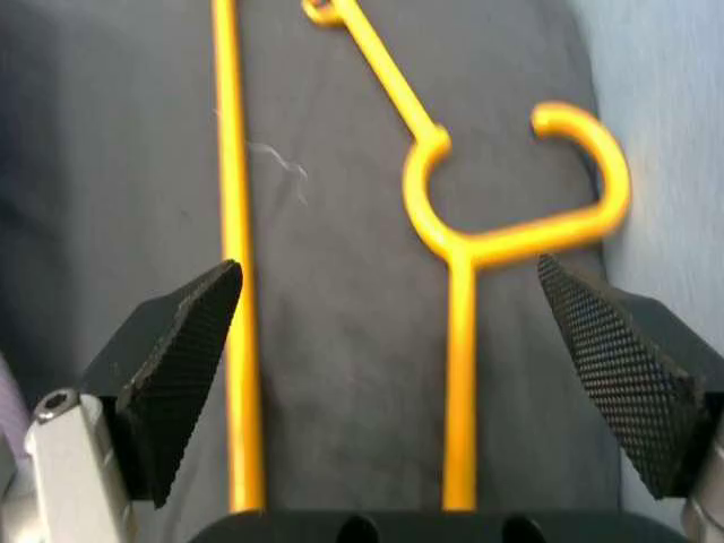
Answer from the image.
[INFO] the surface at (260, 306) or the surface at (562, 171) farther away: The surface at (562, 171)
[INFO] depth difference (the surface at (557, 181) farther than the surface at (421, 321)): 3.5 cm
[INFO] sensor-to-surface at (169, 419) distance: 7.9 cm
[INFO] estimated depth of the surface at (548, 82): 23.1 cm
